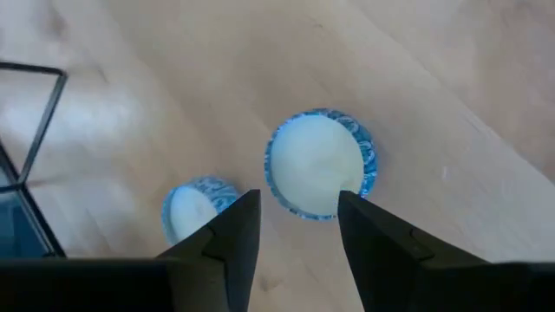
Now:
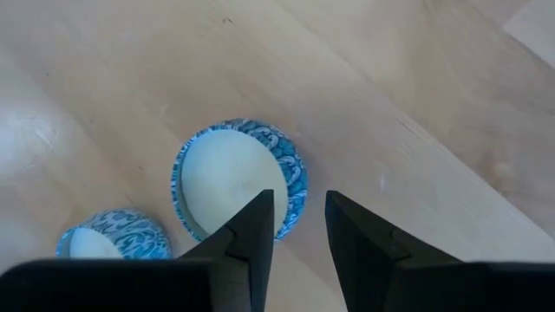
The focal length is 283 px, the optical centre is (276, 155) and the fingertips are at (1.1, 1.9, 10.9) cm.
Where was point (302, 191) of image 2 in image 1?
[374, 172]
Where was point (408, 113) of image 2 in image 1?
[476, 112]
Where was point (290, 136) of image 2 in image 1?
[364, 126]
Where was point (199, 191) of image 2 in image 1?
[287, 164]
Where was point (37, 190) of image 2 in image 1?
[142, 158]
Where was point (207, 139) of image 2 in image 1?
[299, 123]
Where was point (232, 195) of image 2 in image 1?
[315, 170]
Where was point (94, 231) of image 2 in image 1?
[195, 190]
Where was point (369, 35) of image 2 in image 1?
[447, 43]
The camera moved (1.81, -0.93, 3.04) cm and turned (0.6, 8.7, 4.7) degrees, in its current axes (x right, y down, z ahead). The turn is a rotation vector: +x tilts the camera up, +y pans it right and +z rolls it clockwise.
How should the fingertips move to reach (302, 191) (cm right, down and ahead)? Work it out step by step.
In image 1: (374, 172)
Lens distortion: small
With the camera's turn undone = (374, 172) rotated by (-0.6, -8.7, -4.7) degrees = (329, 168)
Parallax in x = 329 - 302 = 27 px
Pixels from centre = 329 - 276 = 53 px
Depth = (focal length · move right - pixels from centre · move ahead) / parallax = (283 · 1.81 - 53 · 3.04) / 27 = (512.23 - 161.12) / 27 = 351.11 / 27 = 13.0 cm
Right of the camera = (x - centre x) · depth / focal length = (302 - 276) · 13.0 / 283 = 1.2 cm
Down from the camera = (y - centre y) · depth / focal length = (191 - 155) · 13.0 / 283 = 1.7 cm
Offset = (right, down, depth) - fingertips = (1.2, 1.7, 13.0) - (1.1, 1.9, 10.9) = (0.1, -0.2, 2.1) cm
Between the fingers? no
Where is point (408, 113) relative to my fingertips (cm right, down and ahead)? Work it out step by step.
In image 1: (476, 112)
Lens distortion: small
With the camera's turn undone = (476, 112) rotated by (-0.6, -8.7, -4.7) degrees = (414, 105)
Parallax in y = 105 - 113 = -8 px, too small to triangulate
Estimated depth ≈ 12.9 cm
Right of the camera = (x - centre x) · depth / focal length = (408 - 276) · 12.9 / 283 = 6.0 cm
Down from the camera = (y - centre y) · depth / focal length = (113 - 155) · 12.9 / 283 = -1.9 cm
Offset = (right, down, depth) - fingertips = (6.0, -1.9, 12.9) - (1.1, 1.9, 10.9) = (4.9, -3.8, 2.0) cm
Between the fingers? no
